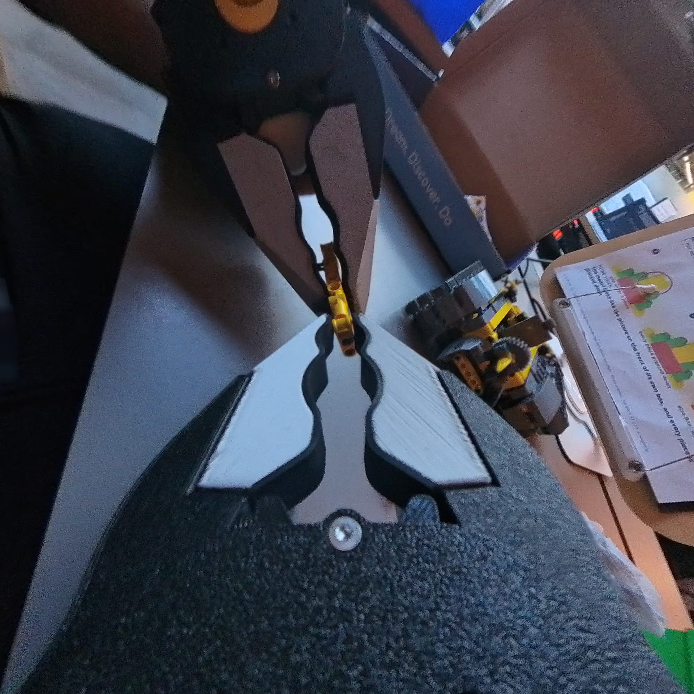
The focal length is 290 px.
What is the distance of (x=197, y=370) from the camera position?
5.73 inches

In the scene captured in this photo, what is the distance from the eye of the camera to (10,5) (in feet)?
2.85

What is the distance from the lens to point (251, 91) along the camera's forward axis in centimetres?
12.2

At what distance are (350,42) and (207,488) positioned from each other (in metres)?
0.17

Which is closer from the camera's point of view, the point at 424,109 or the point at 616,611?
the point at 616,611

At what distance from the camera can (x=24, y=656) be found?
0.284ft

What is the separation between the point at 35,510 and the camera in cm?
15.1

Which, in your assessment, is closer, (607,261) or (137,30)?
(137,30)

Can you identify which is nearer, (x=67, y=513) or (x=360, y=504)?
(x=67, y=513)

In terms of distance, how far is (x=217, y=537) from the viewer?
0.167ft

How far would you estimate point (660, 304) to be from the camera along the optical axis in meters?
0.34

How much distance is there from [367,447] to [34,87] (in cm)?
138.2

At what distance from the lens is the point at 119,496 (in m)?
0.11

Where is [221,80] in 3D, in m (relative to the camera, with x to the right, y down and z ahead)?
(-0.052, -0.110, 0.120)

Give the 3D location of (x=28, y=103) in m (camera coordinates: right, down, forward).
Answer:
(-0.253, -0.193, 0.231)

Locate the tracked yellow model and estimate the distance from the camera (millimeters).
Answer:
[499,368], 210 millimeters

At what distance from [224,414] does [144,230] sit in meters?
0.13

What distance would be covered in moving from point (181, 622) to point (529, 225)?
1.966 ft
